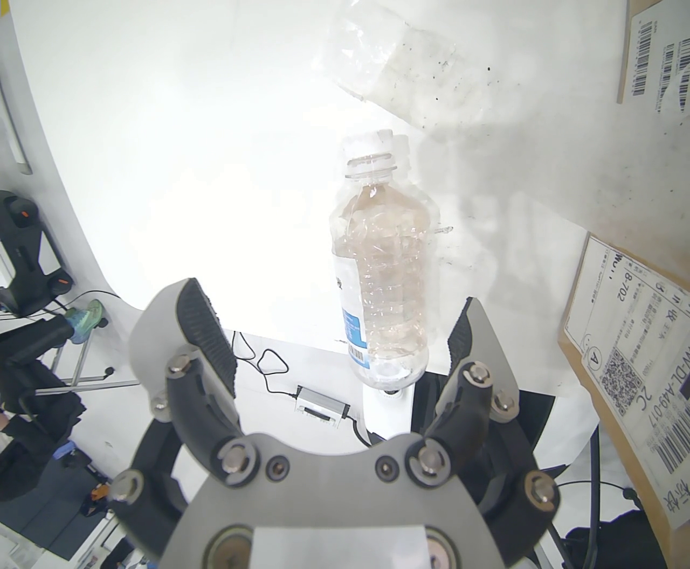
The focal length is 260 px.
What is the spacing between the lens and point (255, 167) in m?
0.211

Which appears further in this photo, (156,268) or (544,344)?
(156,268)

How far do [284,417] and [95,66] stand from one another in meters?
1.601

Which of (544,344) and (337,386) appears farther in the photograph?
(337,386)

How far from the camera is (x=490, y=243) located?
18.8 centimetres

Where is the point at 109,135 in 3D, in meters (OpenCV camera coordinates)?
(-0.223, -0.149, 0.236)

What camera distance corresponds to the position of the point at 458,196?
179mm

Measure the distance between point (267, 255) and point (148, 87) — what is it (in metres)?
0.173

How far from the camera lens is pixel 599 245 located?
0.161 meters

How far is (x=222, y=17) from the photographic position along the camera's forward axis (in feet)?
0.536

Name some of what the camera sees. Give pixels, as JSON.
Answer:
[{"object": "clear plastic bottle", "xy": [383, 260]}, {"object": "crumpled clear plastic bag", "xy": [388, 58]}]

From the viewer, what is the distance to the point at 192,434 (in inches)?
2.58

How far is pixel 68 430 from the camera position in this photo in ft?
4.371

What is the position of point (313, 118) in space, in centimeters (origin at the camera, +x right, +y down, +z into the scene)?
(-1.6, -12.1, 18.1)

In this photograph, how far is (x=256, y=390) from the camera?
4.735 ft

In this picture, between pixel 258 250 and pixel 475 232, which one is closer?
pixel 475 232

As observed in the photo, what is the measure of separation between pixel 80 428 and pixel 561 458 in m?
4.533

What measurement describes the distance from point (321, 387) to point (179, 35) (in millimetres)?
1337
